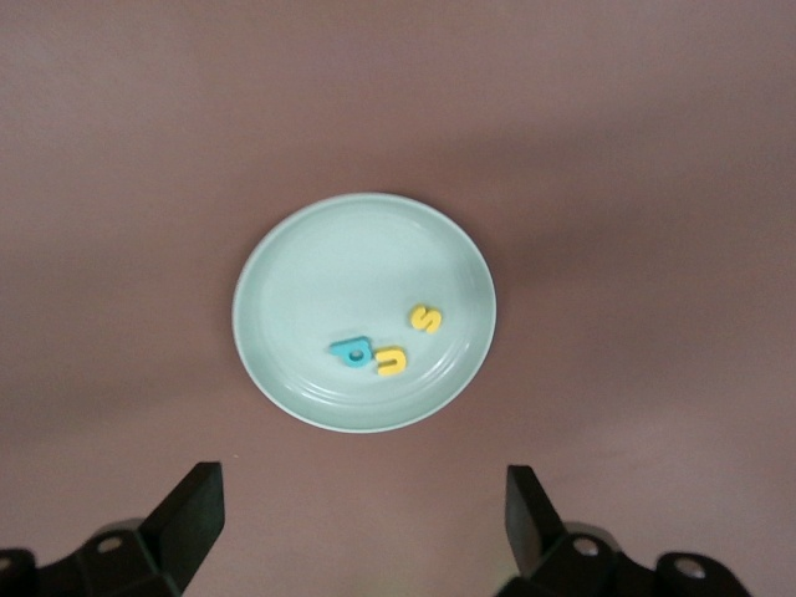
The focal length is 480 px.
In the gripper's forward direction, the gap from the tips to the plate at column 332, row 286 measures 21.5 cm.
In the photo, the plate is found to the left of the gripper.
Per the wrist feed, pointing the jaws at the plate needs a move up.
